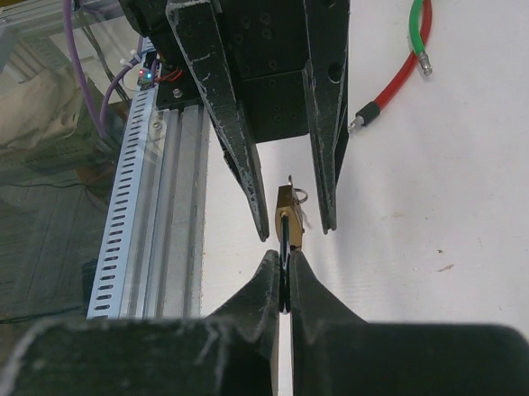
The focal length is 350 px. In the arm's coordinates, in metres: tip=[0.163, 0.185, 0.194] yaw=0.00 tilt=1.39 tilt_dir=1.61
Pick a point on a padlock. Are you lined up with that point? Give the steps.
Padlock: pixel (288, 211)
Going straight down, the gripper lands at: (329, 337)
Error right in the picture ≈ -0.001 m
Error up in the picture ≈ 0.031 m
Picture right, in the arm's axes = (cos(yaw), sin(yaw)) = (cos(0.00), sin(0.00)) = (1.000, 0.000)
Picture up, in the arm's axes = (-sin(yaw), cos(yaw)) = (0.000, 1.000)
Move = error right × picture right + error up × picture up = -0.001 × (1.000, 0.000) + 0.031 × (0.000, 1.000) = (-0.001, 0.031) m
New position = tip + move = (0.163, 0.185) + (-0.001, 0.031) = (0.162, 0.216) m
Distance to move = √((-0.001)² + 0.031²) = 0.031 m
Lined up (within 0.02 m)? 0.031 ≥ 0.02, so no
